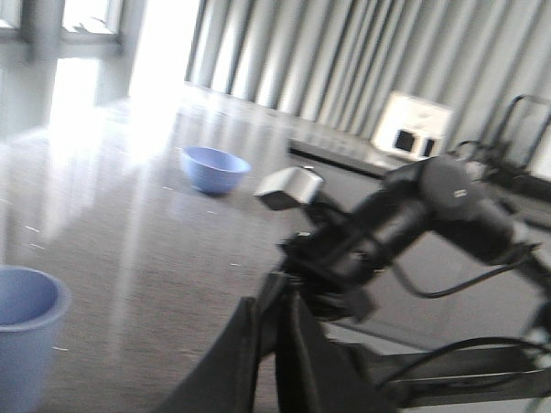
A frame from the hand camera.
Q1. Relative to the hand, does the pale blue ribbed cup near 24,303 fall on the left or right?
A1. In this image, the pale blue ribbed cup near 24,303 sits on the gripper's left.

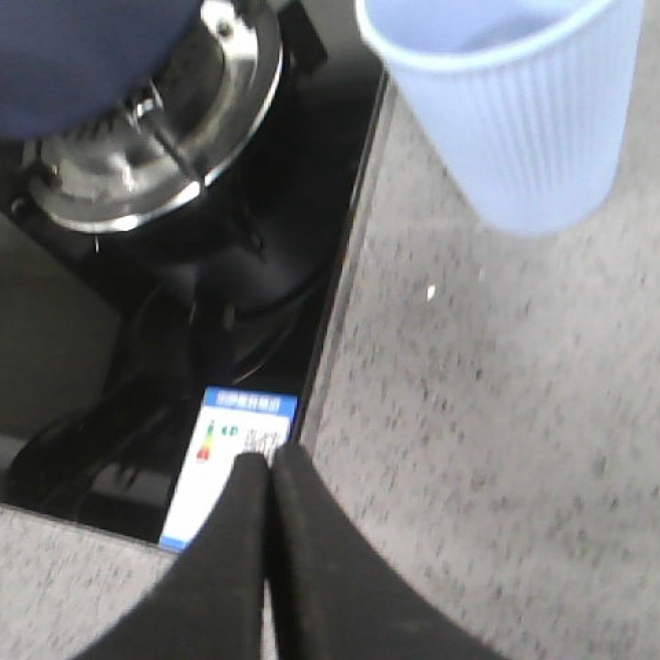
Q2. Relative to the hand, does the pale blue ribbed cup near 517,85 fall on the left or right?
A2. In this image, the pale blue ribbed cup near 517,85 sits on the gripper's right.

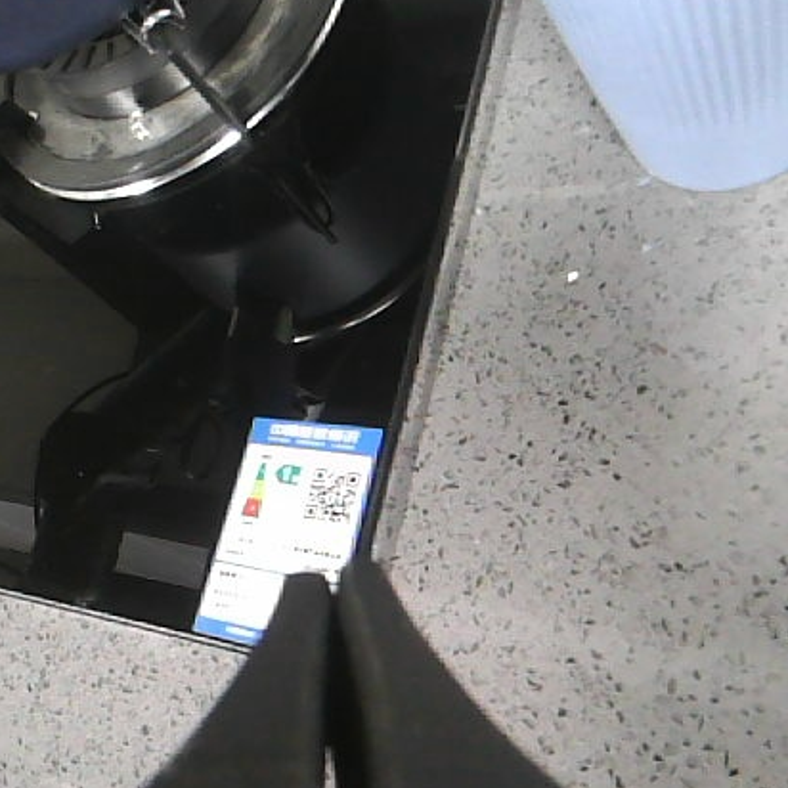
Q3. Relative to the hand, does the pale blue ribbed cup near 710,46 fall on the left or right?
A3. In this image, the pale blue ribbed cup near 710,46 sits on the gripper's right.

